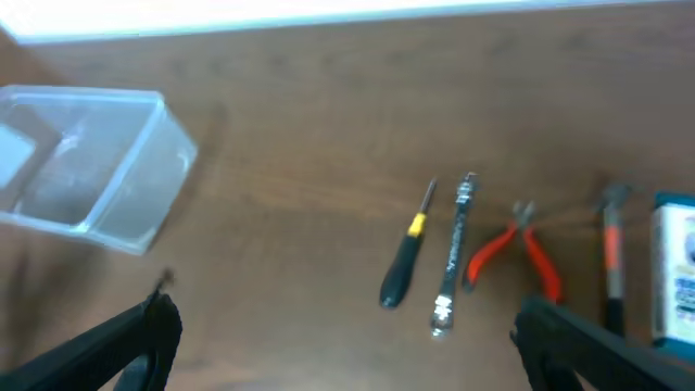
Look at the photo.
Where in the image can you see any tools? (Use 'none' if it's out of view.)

x=454, y=252

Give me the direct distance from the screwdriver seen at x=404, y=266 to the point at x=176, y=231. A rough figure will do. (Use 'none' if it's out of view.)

About 288 mm

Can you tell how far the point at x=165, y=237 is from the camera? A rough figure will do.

About 441 mm

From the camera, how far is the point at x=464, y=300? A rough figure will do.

About 326 mm

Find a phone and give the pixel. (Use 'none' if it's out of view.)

none

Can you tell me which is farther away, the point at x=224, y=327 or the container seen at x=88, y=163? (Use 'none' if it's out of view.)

The container seen at x=88, y=163

